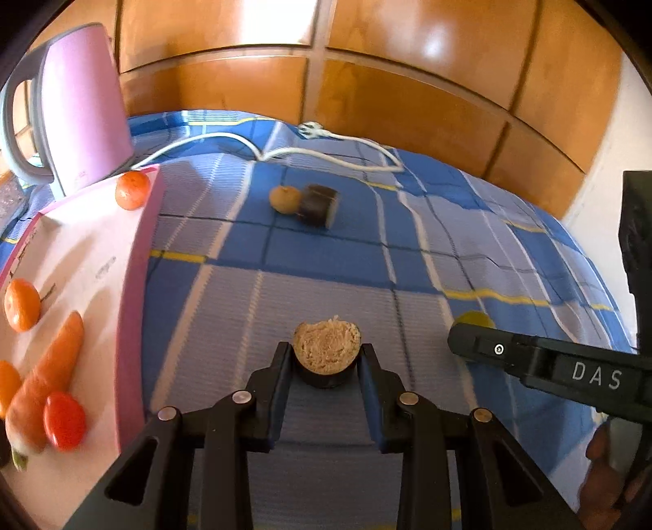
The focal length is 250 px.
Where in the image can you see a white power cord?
[339,162]

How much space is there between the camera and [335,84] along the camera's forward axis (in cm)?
30.8

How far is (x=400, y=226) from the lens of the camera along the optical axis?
227 mm

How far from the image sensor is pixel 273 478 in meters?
0.084

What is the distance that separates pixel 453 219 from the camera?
25.7cm

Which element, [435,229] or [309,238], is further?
[435,229]

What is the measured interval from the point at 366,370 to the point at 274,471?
0.062 metres

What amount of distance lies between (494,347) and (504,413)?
0.062 m

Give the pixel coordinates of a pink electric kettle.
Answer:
[82, 106]

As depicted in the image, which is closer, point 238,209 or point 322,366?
point 322,366

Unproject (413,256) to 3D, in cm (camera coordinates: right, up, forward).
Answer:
(7.7, 2.4, 20.2)

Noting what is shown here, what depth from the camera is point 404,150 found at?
39.3 centimetres

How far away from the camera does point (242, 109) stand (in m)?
0.329

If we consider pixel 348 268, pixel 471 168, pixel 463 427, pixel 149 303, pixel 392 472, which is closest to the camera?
pixel 463 427

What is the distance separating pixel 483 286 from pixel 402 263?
82 millimetres

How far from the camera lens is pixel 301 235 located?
0.195m

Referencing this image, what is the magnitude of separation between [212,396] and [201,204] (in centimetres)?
17.1

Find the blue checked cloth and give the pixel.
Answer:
(334, 261)

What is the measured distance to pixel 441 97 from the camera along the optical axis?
308 millimetres

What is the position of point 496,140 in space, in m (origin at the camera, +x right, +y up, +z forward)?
(0.347, 0.290, 0.350)
